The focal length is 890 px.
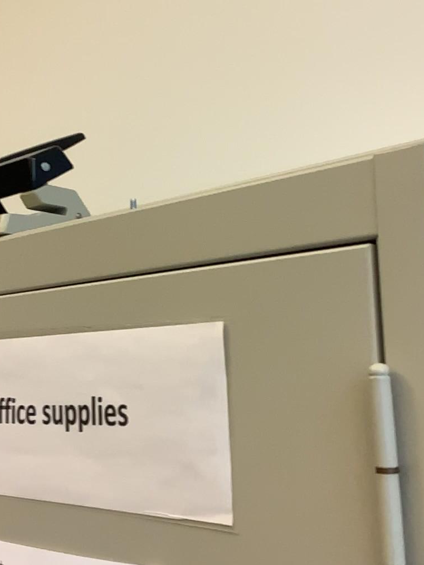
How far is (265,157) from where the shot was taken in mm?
1147

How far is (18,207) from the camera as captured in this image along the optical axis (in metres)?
0.82

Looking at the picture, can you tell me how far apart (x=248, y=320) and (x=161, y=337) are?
7 centimetres

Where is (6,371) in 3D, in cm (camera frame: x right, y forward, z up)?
(-14, 61, -6)

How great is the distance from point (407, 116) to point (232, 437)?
64 centimetres

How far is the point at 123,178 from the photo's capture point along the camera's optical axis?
4.42 feet

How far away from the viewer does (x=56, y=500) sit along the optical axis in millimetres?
566

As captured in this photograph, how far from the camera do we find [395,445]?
15.7 inches

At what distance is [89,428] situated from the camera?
0.55 meters

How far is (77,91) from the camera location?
145 cm

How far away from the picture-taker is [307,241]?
1.45ft

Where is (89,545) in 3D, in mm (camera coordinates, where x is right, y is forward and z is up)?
(-73, 544, -158)

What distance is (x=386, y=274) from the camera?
1.34ft

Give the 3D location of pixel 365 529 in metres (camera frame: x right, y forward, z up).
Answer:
(0.07, 0.41, -0.11)

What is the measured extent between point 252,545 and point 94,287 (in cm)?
19
